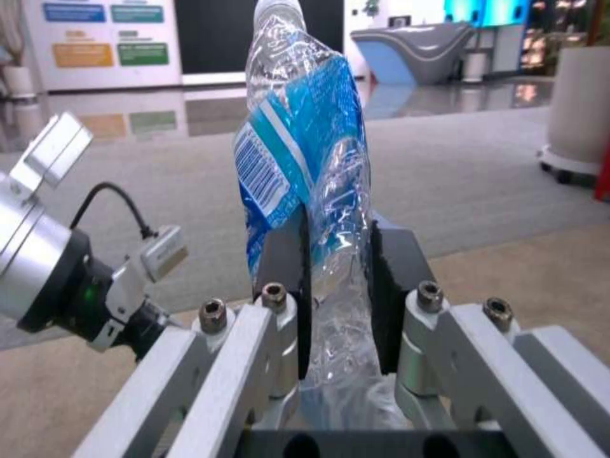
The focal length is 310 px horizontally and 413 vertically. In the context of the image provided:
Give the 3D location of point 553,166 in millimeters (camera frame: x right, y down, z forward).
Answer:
(1298, -245, 1586)

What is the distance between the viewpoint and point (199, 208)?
1.420m

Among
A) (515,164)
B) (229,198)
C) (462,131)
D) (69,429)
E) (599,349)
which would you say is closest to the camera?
(69,429)

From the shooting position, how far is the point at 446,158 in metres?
1.966

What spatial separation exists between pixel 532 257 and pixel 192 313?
1.068 m

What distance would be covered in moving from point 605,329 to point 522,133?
2.273 m

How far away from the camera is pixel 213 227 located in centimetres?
127.1

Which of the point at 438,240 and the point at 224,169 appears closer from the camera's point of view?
the point at 438,240

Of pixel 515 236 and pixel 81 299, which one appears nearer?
pixel 81 299

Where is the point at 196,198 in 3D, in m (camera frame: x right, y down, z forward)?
(-0.536, -0.114, 1.517)

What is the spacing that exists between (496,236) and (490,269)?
222 mm

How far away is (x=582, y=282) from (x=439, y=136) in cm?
175.4

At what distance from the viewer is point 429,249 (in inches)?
41.96

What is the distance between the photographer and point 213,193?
155.9cm

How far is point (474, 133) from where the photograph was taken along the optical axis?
8.369 feet

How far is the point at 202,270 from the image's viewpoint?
1.024 m

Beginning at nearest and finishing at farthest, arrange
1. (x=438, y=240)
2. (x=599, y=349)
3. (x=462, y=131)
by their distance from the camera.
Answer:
(x=599, y=349) < (x=438, y=240) < (x=462, y=131)

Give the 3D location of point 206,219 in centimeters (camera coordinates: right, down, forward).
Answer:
(-42.4, -3.4, 133.3)

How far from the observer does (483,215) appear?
1274 mm

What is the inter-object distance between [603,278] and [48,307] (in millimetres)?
1262

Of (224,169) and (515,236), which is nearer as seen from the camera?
(515,236)

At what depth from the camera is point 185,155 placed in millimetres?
2123

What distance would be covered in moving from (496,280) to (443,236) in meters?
0.257
